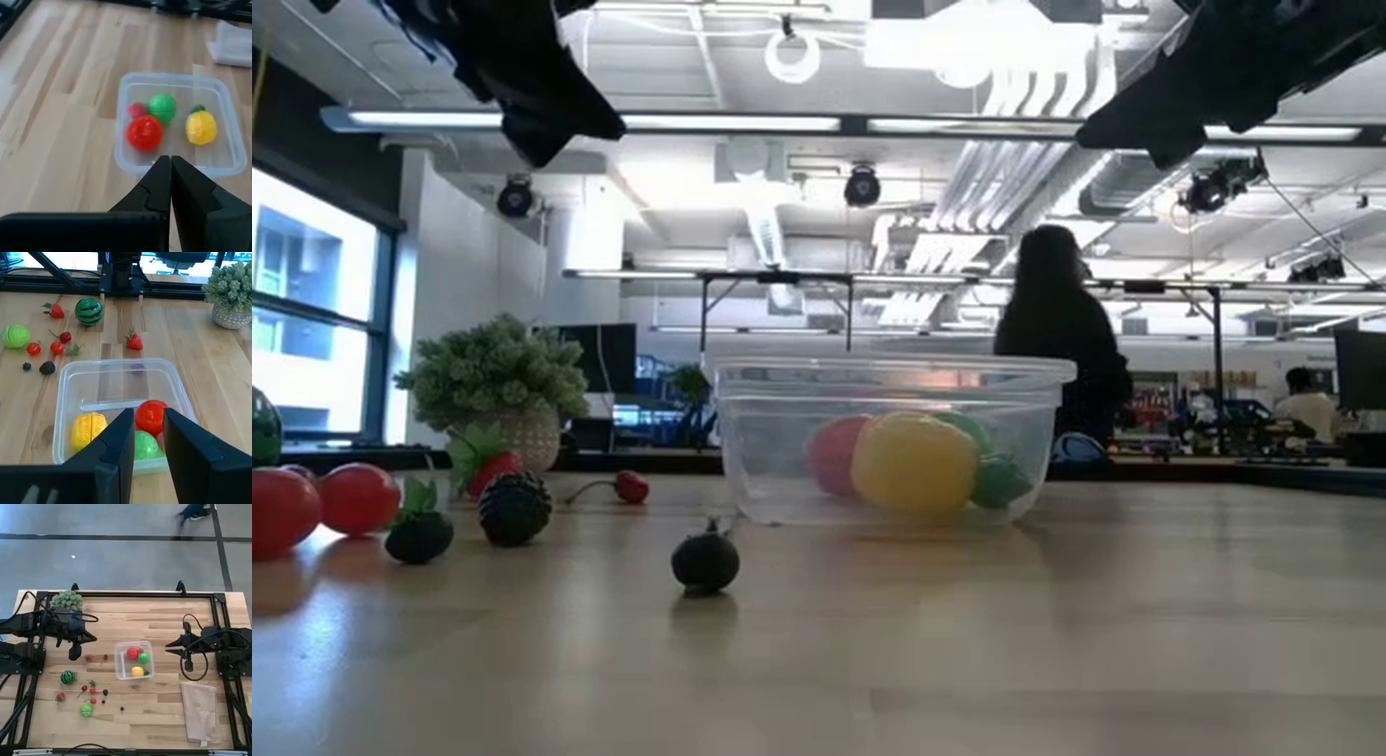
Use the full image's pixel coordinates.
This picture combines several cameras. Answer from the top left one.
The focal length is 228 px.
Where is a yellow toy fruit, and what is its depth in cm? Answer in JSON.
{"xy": [200, 127], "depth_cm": 35.4}
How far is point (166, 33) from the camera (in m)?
0.56
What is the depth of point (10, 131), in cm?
35.9
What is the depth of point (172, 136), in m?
0.39
